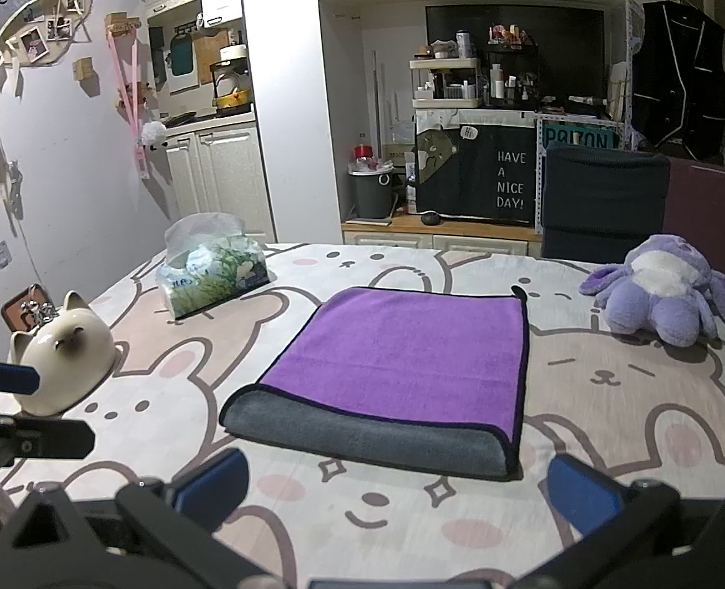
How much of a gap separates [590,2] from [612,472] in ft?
7.92

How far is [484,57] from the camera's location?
6.725ft

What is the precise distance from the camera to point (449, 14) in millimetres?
2175

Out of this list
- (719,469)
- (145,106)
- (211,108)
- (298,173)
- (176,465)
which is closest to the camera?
(719,469)

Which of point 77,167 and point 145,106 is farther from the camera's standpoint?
point 145,106

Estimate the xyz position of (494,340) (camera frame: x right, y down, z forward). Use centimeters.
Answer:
(16.3, 5.6, 55.7)

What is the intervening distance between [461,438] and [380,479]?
0.08m

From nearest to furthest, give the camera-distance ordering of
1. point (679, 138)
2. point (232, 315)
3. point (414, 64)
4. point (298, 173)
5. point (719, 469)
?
point (719, 469) → point (232, 315) → point (679, 138) → point (414, 64) → point (298, 173)

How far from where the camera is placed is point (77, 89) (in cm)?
99.2

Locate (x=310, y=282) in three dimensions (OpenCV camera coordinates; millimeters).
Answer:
(-86, -21, 767)

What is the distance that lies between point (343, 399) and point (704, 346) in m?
0.48

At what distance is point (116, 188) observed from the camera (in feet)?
3.91

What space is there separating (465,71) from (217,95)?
1.50 metres

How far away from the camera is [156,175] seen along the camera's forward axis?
1.34m

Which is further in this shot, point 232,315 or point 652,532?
point 232,315

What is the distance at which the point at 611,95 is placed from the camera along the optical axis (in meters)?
1.97

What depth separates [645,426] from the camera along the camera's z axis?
1.295 feet

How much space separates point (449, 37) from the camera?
7.334 ft

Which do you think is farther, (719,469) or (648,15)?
(648,15)

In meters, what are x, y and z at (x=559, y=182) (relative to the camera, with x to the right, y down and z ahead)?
(0.557, -0.336, 1.224)

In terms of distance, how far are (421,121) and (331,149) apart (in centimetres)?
47.8

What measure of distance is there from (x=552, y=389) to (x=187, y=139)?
274.5cm

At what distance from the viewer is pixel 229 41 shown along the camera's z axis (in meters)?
2.61
